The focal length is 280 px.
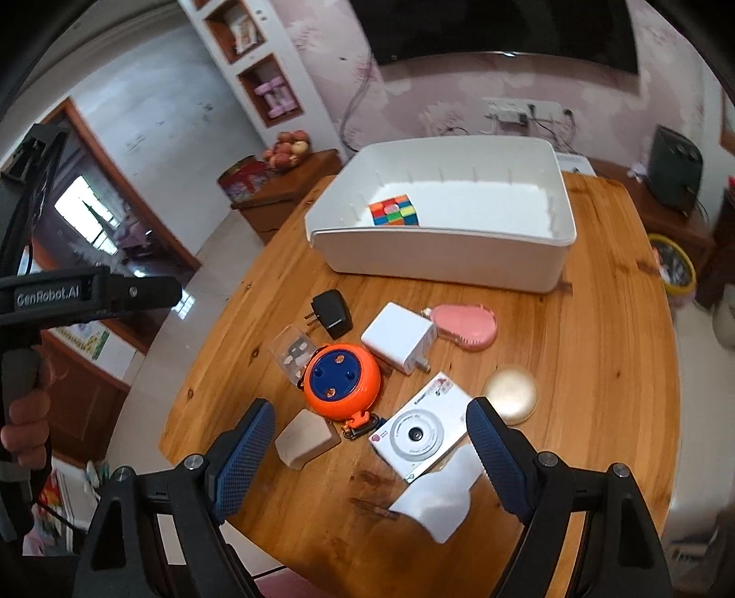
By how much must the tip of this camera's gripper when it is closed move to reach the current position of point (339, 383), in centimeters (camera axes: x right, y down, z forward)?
(-3.0, 1.6, 12.4)

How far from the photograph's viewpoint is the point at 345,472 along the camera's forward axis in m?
0.239

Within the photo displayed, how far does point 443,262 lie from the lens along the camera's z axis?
28.5cm

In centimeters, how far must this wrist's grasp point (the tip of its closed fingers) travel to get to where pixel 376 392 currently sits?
12.8

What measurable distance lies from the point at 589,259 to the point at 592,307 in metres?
0.074

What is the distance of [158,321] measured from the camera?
185.4 cm

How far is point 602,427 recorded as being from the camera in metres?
0.177

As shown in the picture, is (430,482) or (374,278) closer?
(430,482)

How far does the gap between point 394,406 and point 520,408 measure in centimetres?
11.6

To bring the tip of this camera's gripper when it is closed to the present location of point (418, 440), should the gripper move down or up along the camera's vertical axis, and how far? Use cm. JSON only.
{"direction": "down", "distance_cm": 5.7}

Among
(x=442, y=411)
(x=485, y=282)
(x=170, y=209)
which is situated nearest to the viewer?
(x=442, y=411)

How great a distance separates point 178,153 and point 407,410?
253.9cm

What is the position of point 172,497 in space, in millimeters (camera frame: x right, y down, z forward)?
(-55, 47, 53)

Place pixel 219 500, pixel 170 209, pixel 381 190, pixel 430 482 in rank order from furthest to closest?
pixel 170 209
pixel 381 190
pixel 430 482
pixel 219 500

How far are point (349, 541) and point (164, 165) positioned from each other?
8.287 ft

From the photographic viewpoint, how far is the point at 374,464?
0.771 feet

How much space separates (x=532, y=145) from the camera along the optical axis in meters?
0.303

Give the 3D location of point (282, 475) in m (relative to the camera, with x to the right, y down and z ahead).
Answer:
(-0.092, 0.154, 0.254)

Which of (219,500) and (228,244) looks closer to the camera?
(219,500)

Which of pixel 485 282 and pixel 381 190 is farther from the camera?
pixel 381 190

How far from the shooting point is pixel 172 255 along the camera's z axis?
77.35 inches

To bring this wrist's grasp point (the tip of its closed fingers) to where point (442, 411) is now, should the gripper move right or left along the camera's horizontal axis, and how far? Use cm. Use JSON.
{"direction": "right", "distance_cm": 5.7}

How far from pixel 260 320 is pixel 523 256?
0.346 meters

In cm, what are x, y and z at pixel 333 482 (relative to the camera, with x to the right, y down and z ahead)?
(-3.5, 14.7, 23.6)

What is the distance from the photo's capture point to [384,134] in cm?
116.1

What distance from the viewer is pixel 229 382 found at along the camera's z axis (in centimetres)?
34.5

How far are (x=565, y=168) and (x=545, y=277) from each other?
871mm
